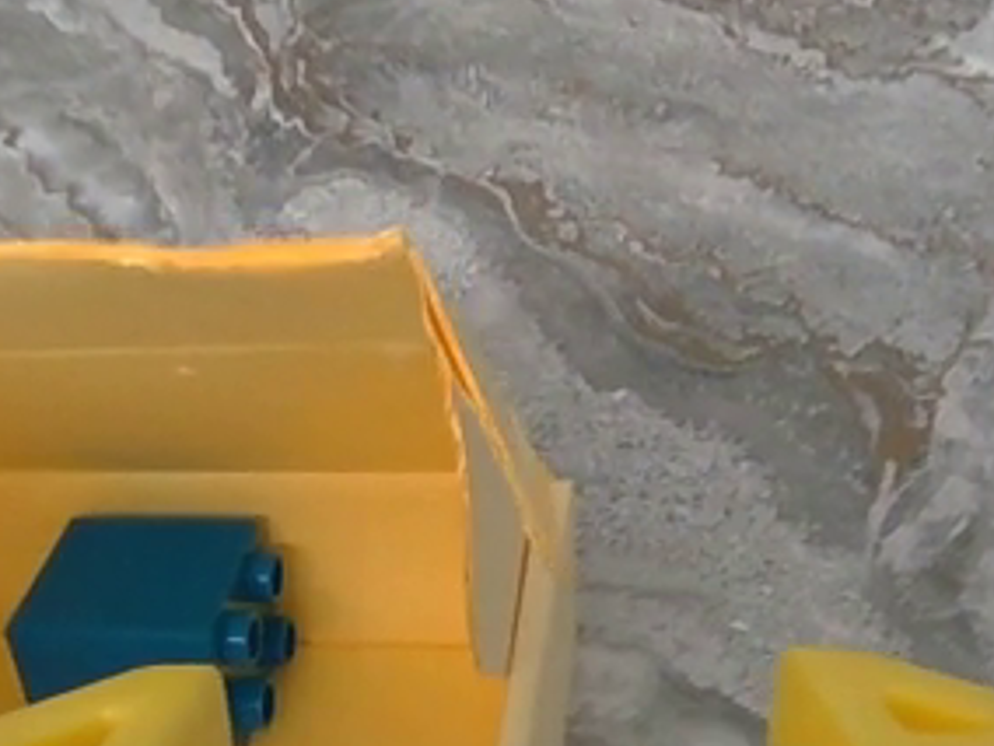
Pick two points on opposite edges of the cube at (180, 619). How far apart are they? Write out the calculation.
Actual size ~ 4.9 cm
Endpoints: (33, 582), (290, 648)
Apparent size = sqrt((290 - 33)**2 + (648 - 582)**2) = 265 px
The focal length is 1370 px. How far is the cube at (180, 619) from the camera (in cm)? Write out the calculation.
Depth = focal length * actual size / apparent size = 1370 * 4.9 / 265 = 25.3 cm
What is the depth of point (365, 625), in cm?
26.5
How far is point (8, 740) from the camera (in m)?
0.08
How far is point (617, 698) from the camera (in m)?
0.26
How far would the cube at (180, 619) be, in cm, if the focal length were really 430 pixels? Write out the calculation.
Depth = focal length * actual size / apparent size = 430 * 4.9 / 265 = 8.0 cm
